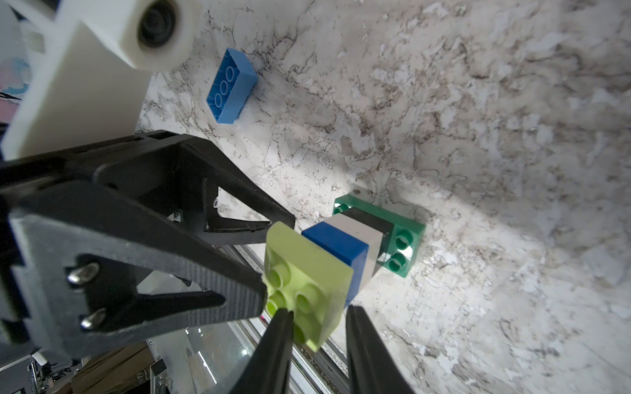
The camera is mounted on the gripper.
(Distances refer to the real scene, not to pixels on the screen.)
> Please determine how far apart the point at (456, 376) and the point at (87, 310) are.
21.2 cm
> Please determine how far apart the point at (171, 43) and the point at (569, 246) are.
19.5 cm
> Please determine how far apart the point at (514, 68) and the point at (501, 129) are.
2.8 cm
